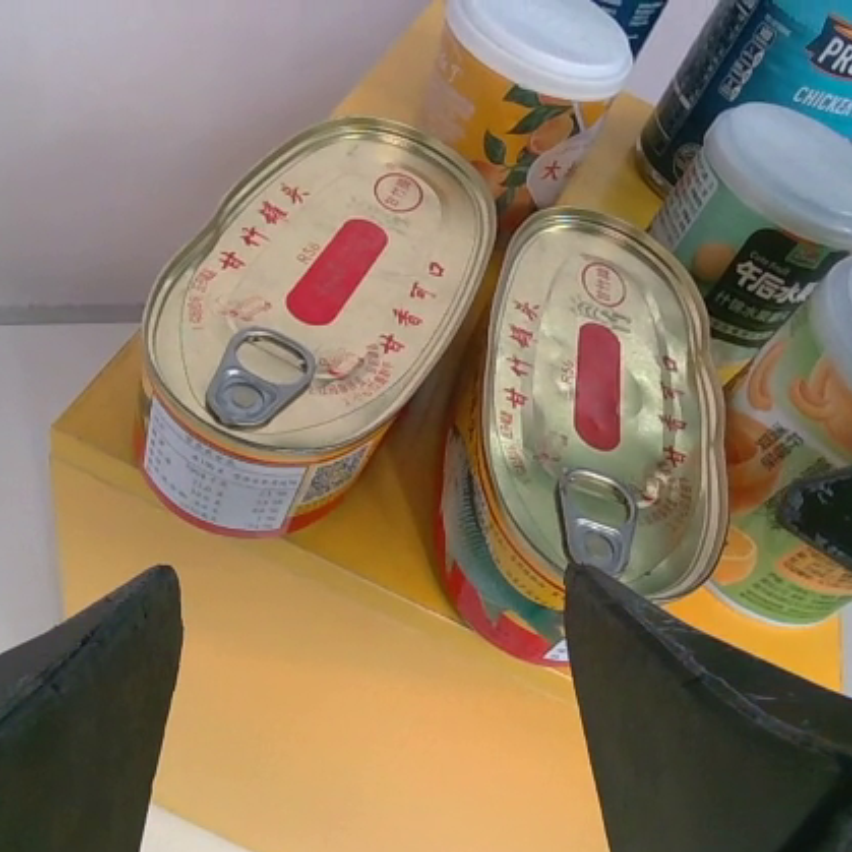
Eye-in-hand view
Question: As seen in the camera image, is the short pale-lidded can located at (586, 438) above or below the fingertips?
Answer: The short pale-lidded can located at (586, 438) appears above the fingertips in the camera image.

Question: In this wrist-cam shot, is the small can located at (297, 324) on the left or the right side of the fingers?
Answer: Left!

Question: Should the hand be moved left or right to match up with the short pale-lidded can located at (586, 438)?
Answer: Pretty sure it's right.

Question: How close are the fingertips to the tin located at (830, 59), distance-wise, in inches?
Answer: The fingertips are 12 in from the tin located at (830, 59).

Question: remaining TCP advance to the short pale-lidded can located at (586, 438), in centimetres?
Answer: Something like 6 cm.

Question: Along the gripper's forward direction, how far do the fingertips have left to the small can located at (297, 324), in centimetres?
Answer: Approx. 8 cm.

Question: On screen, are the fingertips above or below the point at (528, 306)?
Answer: In the camera image, the fingertips are below the point at (528, 306).

